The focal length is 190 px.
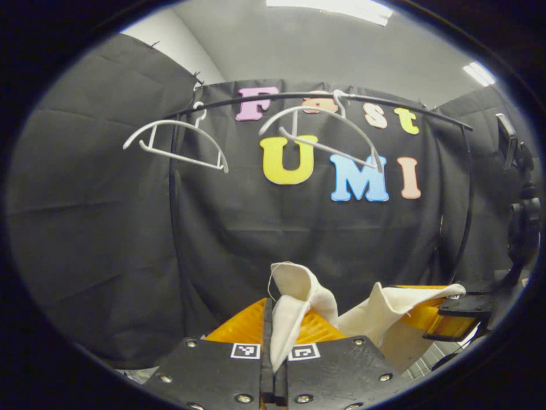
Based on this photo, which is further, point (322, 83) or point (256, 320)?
point (322, 83)

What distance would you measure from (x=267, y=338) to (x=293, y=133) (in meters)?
0.31

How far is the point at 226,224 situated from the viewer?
89.6 centimetres

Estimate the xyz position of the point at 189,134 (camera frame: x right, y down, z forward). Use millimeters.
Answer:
(-539, -522, 1006)

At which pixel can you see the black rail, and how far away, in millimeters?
[394,105], 330 millimeters

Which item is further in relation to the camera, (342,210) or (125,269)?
(342,210)

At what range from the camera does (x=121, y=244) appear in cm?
56.2

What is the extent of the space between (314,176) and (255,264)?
1.964 feet

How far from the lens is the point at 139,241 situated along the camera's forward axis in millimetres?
657

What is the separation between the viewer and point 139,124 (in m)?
0.65

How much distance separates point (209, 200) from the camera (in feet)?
3.02

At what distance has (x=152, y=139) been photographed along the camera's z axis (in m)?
0.29

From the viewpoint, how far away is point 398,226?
2.768 ft

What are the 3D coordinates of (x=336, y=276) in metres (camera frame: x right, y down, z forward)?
(0.332, 0.420, 0.836)

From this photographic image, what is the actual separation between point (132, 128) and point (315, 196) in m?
1.02

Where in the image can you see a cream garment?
(303,293)

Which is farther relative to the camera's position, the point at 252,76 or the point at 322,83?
the point at 252,76

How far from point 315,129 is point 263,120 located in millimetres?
328

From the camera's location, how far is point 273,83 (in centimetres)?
106.7
